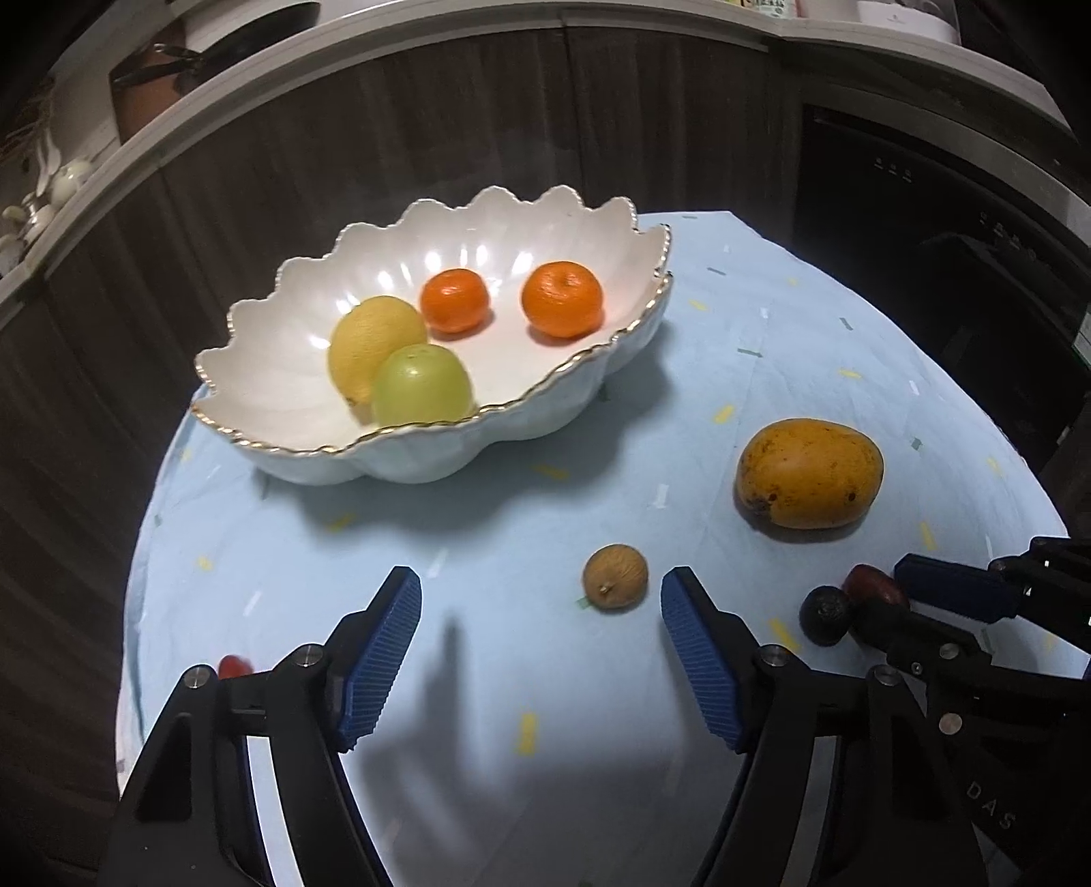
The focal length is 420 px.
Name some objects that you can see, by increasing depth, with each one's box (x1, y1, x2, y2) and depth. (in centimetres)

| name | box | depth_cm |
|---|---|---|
| dark blueberry | [799, 586, 853, 646] | 11.6 |
| small red fruit | [217, 654, 254, 680] | 12.5 |
| brown longan fruit | [582, 544, 648, 609] | 13.3 |
| green grape | [371, 344, 473, 427] | 16.9 |
| yellow lemon | [327, 295, 427, 405] | 19.0 |
| white scalloped bowl | [192, 186, 671, 484] | 21.8 |

